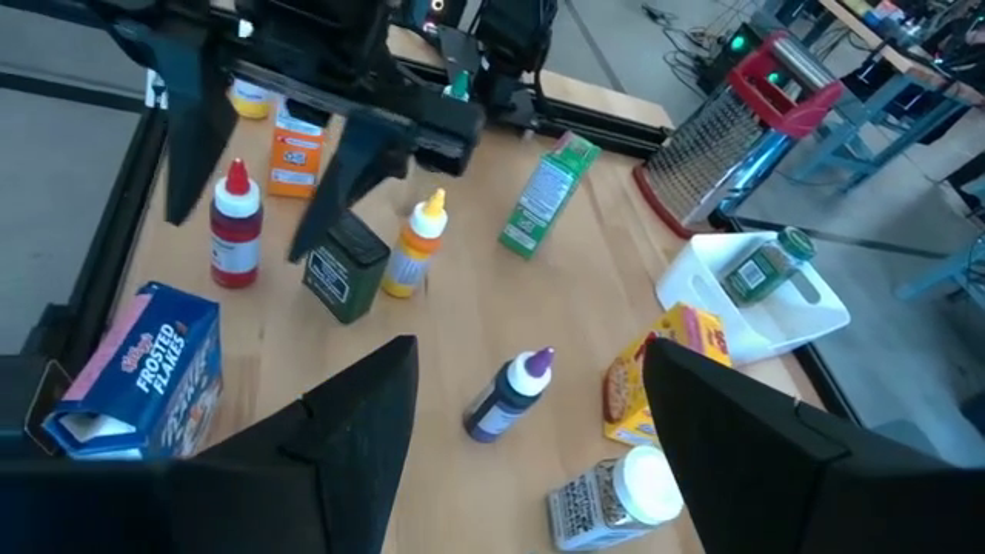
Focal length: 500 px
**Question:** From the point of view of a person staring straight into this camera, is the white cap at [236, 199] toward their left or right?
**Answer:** right

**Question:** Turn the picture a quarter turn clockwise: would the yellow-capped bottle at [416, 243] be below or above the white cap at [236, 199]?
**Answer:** below

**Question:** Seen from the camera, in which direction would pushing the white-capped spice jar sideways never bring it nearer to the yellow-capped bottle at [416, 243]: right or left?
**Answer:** right

